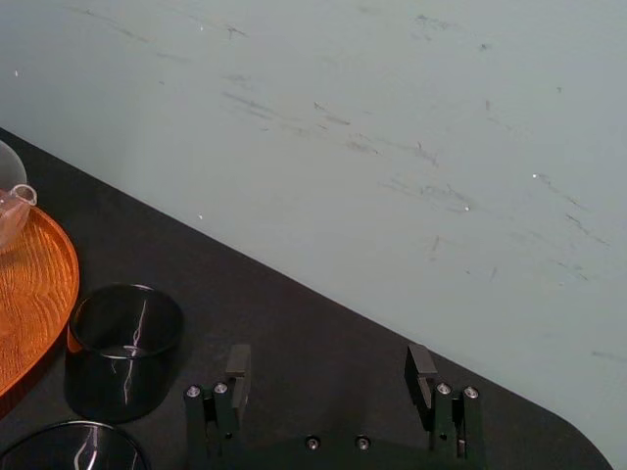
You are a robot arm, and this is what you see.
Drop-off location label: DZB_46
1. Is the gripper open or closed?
The gripper is open.
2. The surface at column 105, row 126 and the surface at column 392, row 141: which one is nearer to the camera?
The surface at column 392, row 141 is nearer.
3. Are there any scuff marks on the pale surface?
Yes, there are several.
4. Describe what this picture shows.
A robot gripper is over a dark surface with dark glossy cups and a round orange wood-grained tray at the left, beside a pale, scuffed surface.
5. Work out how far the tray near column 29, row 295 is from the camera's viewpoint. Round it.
29cm, roughly.
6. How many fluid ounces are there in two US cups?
Two US cups hold 16 US fluid ounces.
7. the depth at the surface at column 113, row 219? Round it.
It's 42cm away.
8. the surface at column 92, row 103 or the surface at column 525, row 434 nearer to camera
The surface at column 525, row 434.
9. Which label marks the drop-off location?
The drop-off location is labelled DZB_46.
